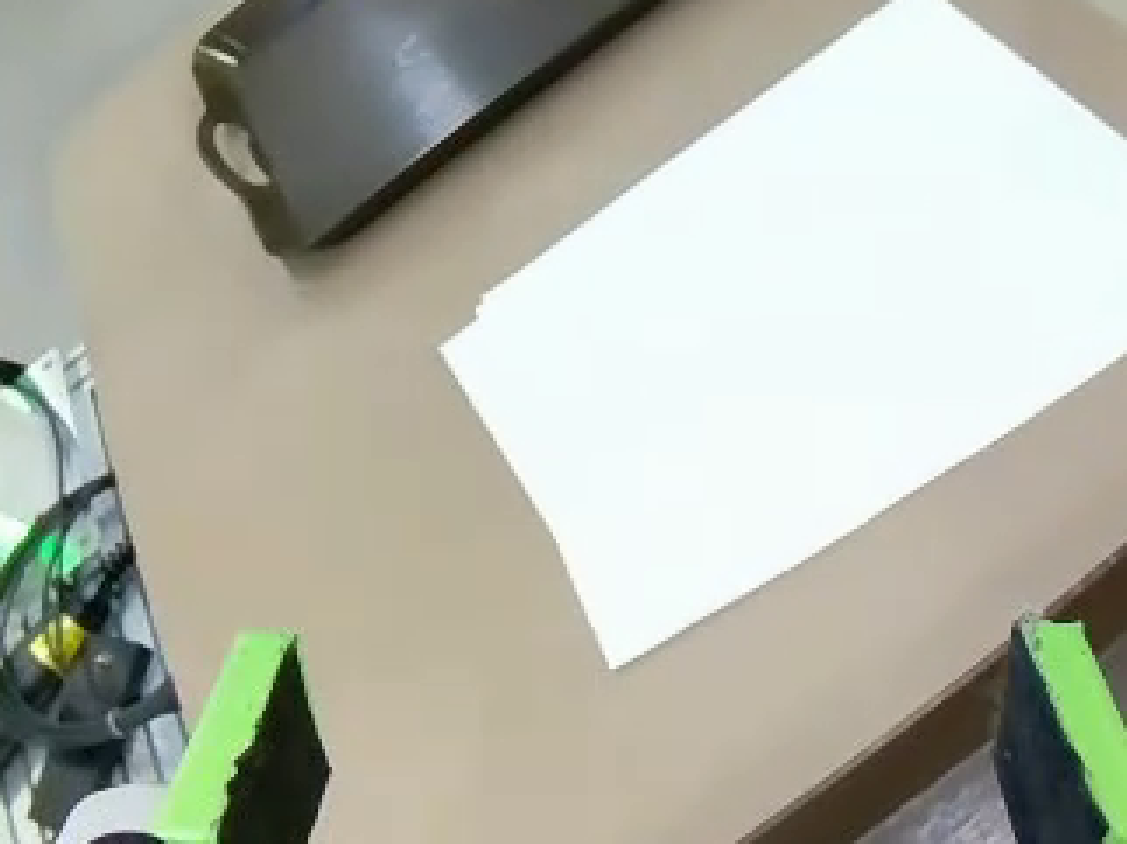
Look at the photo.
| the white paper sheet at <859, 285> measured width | 32.8 cm. |
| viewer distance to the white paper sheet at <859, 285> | 58.6 cm. |
